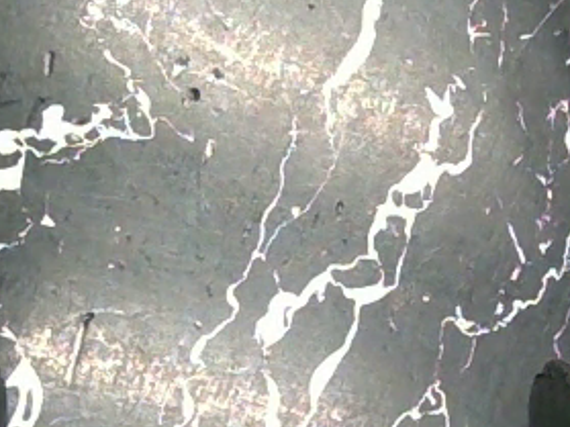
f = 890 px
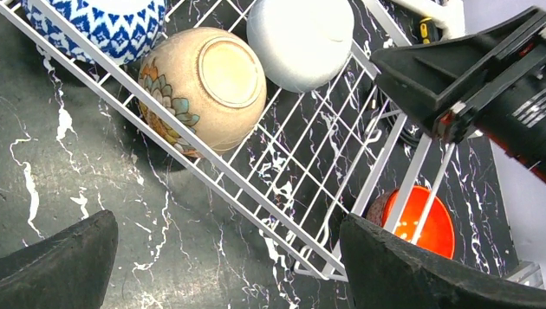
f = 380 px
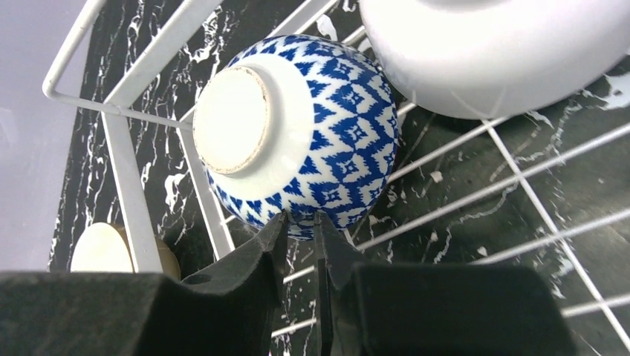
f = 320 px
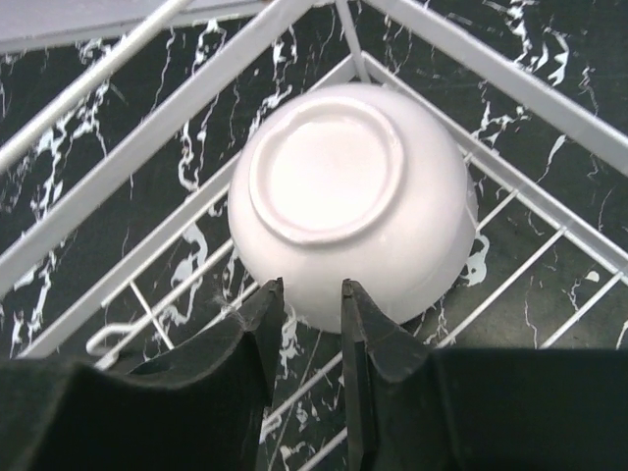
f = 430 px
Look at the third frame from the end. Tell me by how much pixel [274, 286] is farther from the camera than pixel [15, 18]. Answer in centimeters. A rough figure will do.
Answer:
Around 16cm deeper.
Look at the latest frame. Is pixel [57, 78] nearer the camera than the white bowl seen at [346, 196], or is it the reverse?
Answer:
It's the white bowl seen at [346, 196].
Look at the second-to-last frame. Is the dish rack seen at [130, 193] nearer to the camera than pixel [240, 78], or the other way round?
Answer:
Pixel [240, 78], it seems.
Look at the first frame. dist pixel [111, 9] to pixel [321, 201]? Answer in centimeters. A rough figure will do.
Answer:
It comes to 9cm.
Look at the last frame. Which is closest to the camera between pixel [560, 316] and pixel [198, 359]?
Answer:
Pixel [198, 359], it seems.
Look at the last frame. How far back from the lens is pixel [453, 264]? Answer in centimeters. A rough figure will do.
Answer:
It's roughly 17cm from the lens.
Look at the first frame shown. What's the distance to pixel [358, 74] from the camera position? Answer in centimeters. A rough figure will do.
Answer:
Estimated at 31cm.
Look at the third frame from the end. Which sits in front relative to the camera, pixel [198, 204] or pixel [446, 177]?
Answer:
It's pixel [198, 204].
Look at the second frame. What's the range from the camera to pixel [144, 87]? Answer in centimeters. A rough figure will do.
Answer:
Maybe 30cm.
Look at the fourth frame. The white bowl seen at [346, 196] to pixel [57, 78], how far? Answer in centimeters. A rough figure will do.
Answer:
Around 34cm, point to point.
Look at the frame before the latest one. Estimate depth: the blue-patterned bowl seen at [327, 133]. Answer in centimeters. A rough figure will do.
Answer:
Estimated at 13cm.
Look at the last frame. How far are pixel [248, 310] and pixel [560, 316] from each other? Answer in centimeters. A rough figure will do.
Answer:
Somewhere around 17cm.
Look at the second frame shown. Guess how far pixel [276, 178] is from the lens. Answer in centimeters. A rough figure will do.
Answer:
Its depth is about 44cm.
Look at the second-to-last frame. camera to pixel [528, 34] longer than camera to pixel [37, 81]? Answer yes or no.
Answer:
no
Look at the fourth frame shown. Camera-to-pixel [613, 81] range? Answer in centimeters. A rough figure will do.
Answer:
That's 23cm.
